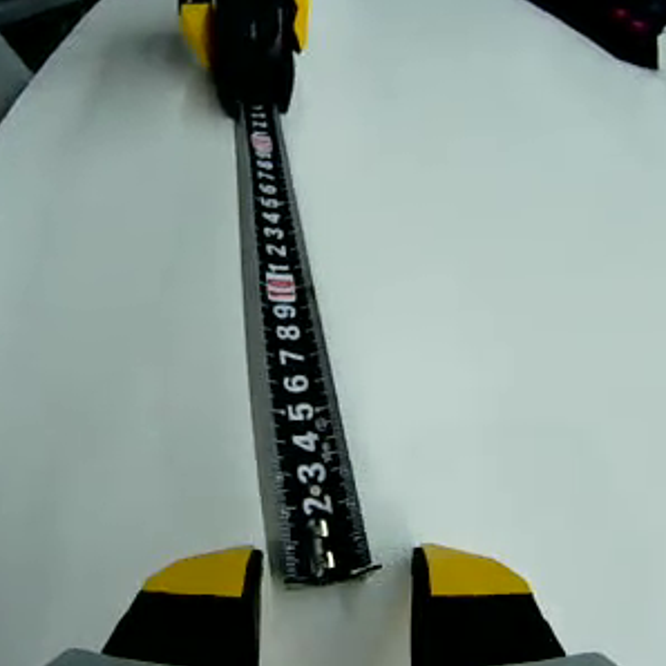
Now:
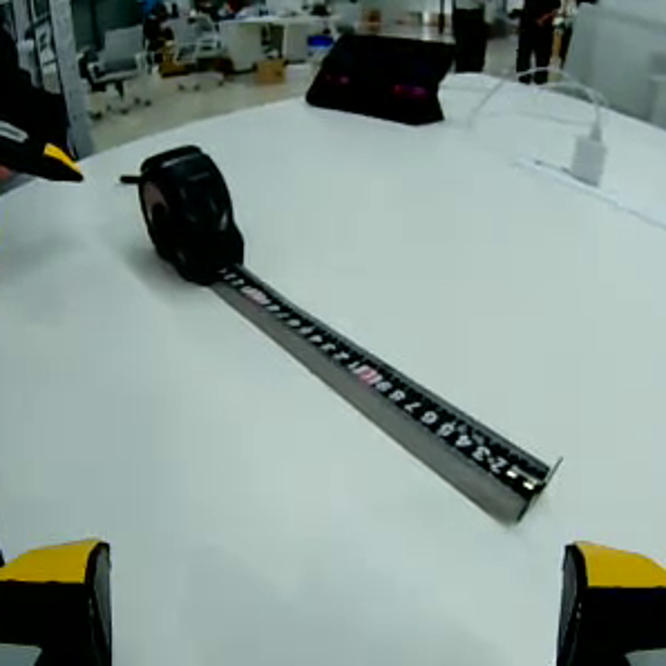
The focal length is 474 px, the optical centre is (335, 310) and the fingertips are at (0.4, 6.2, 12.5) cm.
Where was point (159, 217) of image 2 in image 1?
[214, 25]
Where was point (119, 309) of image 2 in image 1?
[144, 118]
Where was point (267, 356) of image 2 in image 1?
[221, 220]
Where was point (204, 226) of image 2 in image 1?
[258, 46]
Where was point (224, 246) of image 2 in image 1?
[268, 78]
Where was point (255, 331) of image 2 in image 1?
[233, 186]
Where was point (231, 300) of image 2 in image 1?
[238, 142]
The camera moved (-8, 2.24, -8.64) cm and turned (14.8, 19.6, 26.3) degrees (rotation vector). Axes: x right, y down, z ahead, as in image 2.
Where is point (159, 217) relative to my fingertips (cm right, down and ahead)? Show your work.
Match in image 1: (214, 25)
Lens distortion: too large to triangulate
Estimated depth ~ 31.2 cm
Right of the camera ~ -12.3 cm
Down from the camera ~ -6.5 cm
Offset = (right, down, depth) - fingertips = (-12.3, -6.5, 31.2) - (0.4, 6.2, 12.5) = (-12.7, -12.7, 18.7) cm
Would the fingertips close on that exact spot? no
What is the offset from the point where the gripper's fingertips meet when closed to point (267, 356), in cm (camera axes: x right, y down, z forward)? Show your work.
Match in image 1: (221, 220)
Lens distortion: small
Without the rotation = (221, 220) rotated by (-14.8, -19.6, -26.3) degrees = (26, 447)
Shift in x = 26 - 267 = -241 px
Pixels from centre = 26 - 335 = -309 px
Depth = (focal length * move right - pixels from centre * move ahead) / shift = (474 * (-8) - (-309) * (-8.64)) / (-241) = (-3792 - 2669.76) / (-241) = -6461.76 / (-241) = 26.8 cm
Right of the camera = (x - centre x) * depth / focal length = (267 - 335) * 26.8 / 474 = -3.8 cm
Down from the camera = (y - centre y) * depth / focal length = (356 - 310) * 26.8 / 474 = 2.6 cm
Offset = (right, down, depth) - fingertips = (-3.8, 2.6, 26.8) - (0.4, 6.2, 12.5) = (-4.2, -3.6, 14.3) cm
Would the fingertips close on that exact spot? no
